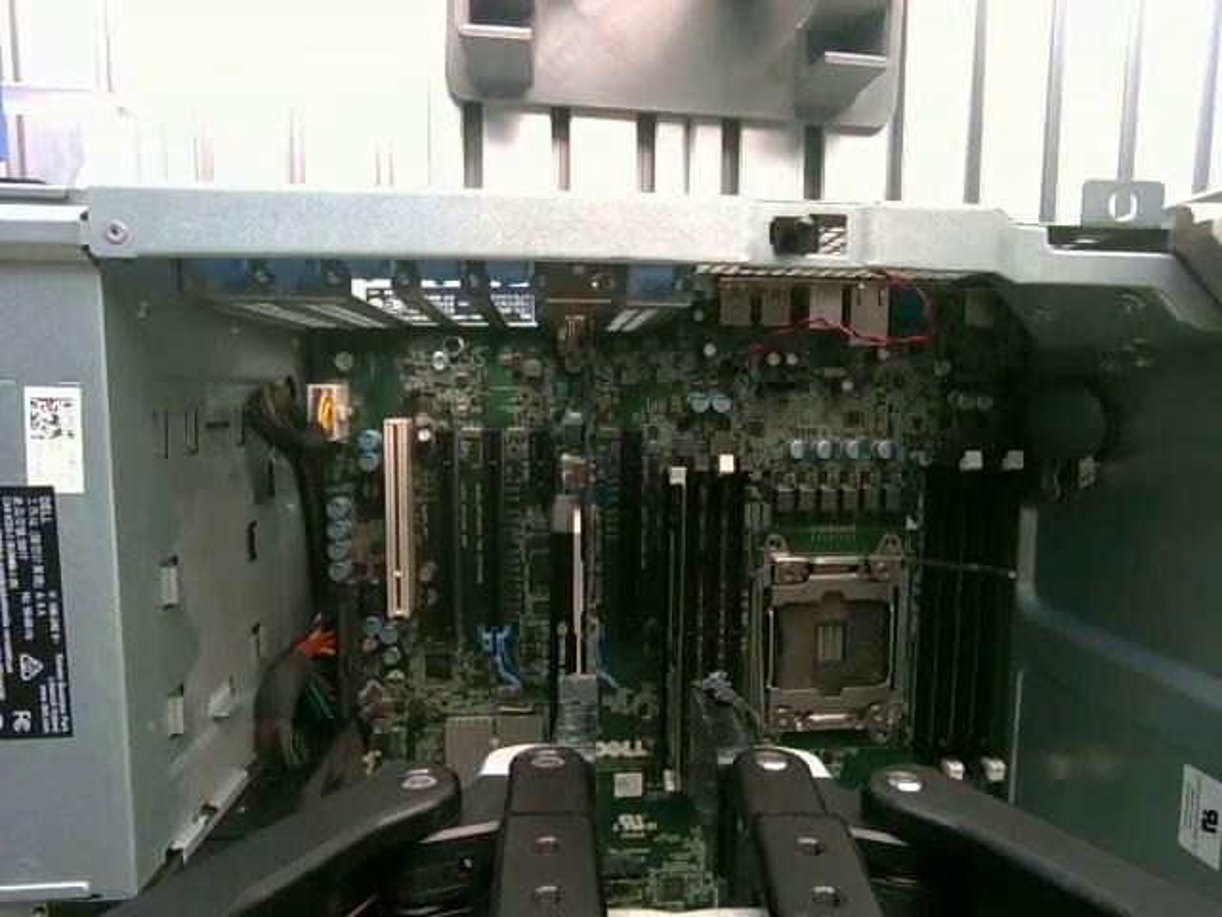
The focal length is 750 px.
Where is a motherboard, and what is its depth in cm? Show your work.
Pixel: (621, 530)
Endpoints: (337, 627), (926, 572)
Size in pixels = √((926 - 337)² + (627 - 572)²) = 592 px
Actual size ≈ 26.9 cm
Depth = focal length · actual size / size in pixels = 750 · 26.9 / 592 = 34.1 cm
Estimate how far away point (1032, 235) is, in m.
0.21
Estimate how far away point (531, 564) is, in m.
0.34
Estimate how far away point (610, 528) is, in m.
0.34
